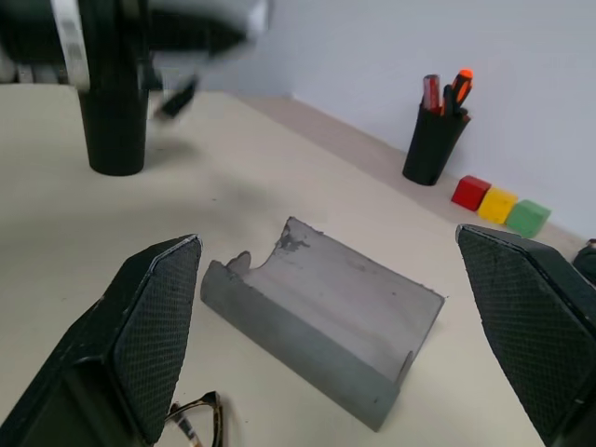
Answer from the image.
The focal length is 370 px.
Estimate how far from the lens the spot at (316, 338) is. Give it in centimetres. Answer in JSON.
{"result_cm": 23.5}

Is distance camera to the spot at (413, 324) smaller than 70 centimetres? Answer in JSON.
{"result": true}

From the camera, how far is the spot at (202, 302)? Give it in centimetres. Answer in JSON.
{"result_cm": 28.7}

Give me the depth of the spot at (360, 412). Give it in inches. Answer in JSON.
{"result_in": 8.8}

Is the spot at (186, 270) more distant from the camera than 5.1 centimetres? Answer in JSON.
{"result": true}

